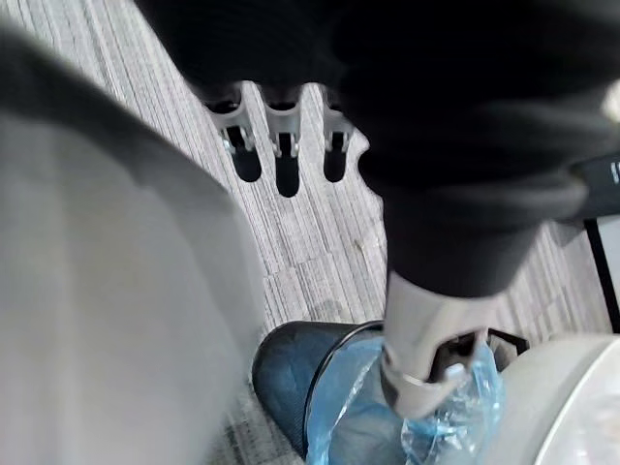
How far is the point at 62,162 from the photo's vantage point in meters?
0.106

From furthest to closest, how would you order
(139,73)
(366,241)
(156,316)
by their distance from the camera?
(366,241), (139,73), (156,316)

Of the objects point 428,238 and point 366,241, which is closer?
point 428,238

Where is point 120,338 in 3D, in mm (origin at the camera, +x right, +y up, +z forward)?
(-75, -37, 111)

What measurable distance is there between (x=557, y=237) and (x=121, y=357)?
1.499 m

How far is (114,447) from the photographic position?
10.2 centimetres

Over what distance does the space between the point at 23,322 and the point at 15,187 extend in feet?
0.140

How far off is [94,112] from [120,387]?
0.108m

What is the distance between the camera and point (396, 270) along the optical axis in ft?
0.203

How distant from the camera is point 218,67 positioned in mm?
69

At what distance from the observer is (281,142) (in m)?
0.148

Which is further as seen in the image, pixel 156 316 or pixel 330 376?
pixel 330 376

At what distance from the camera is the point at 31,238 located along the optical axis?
0.094m

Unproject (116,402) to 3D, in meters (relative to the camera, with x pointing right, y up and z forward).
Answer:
(-0.073, -0.059, 0.106)

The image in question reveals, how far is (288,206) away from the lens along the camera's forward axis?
1.987ft

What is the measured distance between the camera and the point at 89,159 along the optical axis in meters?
0.115

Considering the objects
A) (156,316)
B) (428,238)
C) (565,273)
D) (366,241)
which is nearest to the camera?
(428,238)

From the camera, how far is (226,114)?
125 mm

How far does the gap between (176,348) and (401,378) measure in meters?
0.105

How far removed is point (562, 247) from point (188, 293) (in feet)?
4.921

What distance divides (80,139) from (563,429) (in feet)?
2.135

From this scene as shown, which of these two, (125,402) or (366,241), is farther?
(366,241)

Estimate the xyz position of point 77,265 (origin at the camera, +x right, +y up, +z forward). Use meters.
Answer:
(-0.085, -0.009, 0.104)
